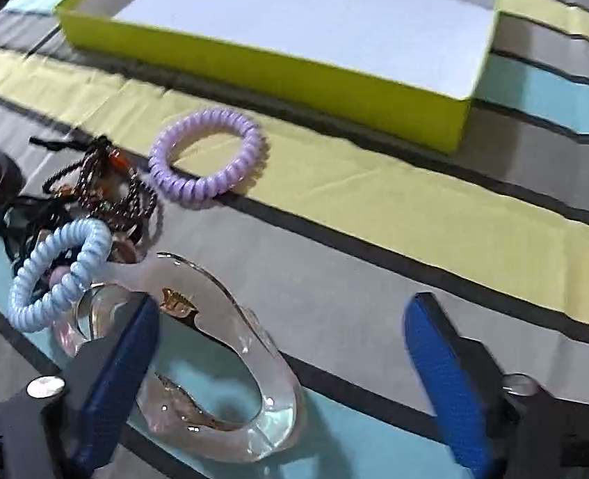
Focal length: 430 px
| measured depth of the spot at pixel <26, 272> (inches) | 6 |
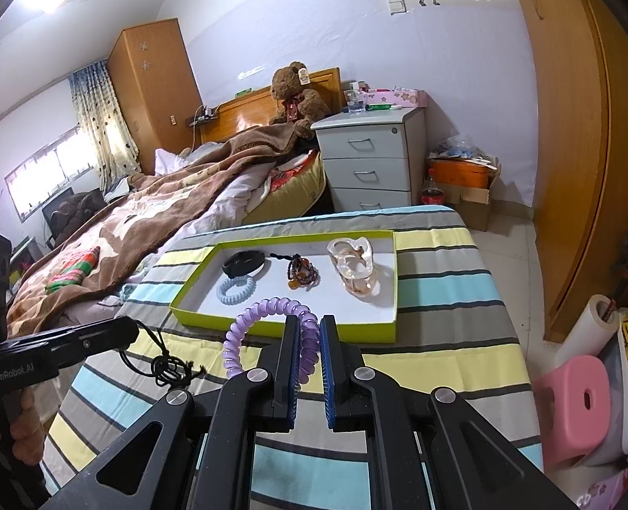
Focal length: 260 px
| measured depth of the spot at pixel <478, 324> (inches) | 9 |
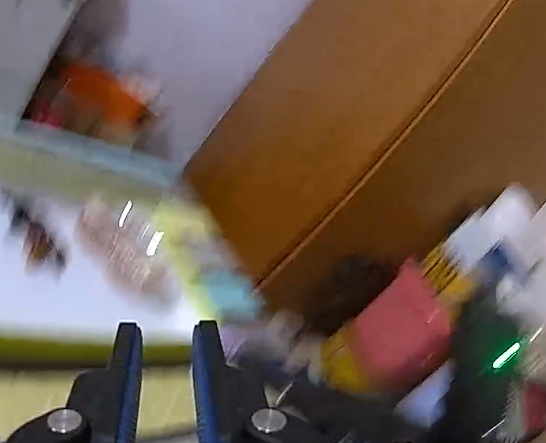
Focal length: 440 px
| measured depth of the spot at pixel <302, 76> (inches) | 49 |
